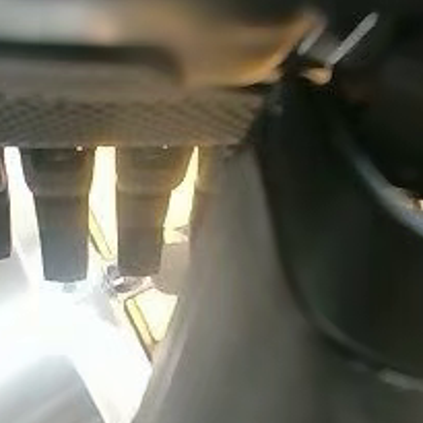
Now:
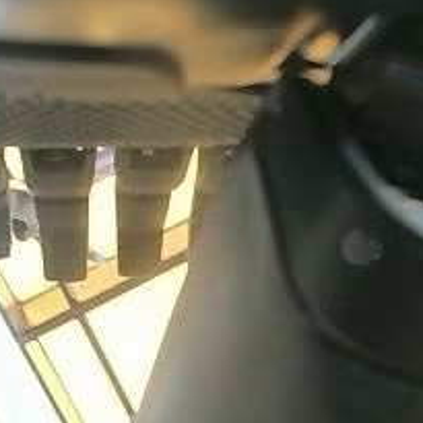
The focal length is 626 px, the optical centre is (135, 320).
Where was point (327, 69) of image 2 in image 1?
on the gripper
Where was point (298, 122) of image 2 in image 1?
on the gripper
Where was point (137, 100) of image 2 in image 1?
on the gripper
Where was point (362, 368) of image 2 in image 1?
on the gripper
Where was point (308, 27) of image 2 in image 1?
on the gripper
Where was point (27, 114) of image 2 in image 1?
on the gripper
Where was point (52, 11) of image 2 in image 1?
on the gripper
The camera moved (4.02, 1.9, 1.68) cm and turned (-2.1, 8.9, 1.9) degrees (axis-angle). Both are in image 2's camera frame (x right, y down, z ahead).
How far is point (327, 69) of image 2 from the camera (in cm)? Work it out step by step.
Match in image 1: it moves with the camera, so can't triangulate
Estimated depth: about 5.8 cm
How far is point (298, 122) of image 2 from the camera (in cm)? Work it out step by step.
Match in image 1: it moves with the camera, so can't triangulate
Estimated depth: about 5.4 cm
